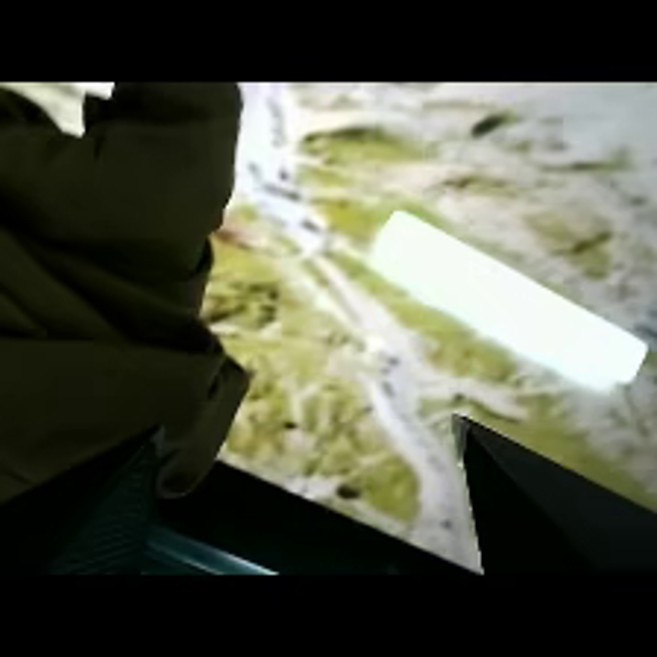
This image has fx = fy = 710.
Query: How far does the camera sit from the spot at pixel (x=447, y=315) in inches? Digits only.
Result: 15.2
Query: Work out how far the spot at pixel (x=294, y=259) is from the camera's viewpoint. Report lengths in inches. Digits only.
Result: 14.6
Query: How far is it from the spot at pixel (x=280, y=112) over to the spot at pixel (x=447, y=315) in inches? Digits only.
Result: 5.5
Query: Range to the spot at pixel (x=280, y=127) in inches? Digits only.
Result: 14.4
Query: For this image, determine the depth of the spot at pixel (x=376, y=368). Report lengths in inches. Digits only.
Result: 15.0
